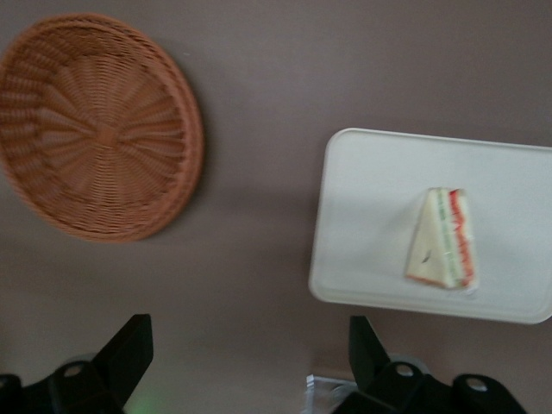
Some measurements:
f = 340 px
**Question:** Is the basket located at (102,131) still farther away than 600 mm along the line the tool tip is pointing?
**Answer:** No.

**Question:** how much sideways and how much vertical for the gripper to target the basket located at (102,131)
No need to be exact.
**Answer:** Left 237 mm / up 113 mm.

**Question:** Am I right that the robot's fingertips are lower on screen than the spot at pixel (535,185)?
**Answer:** Yes.

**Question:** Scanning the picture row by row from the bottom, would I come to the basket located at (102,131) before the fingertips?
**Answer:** No.

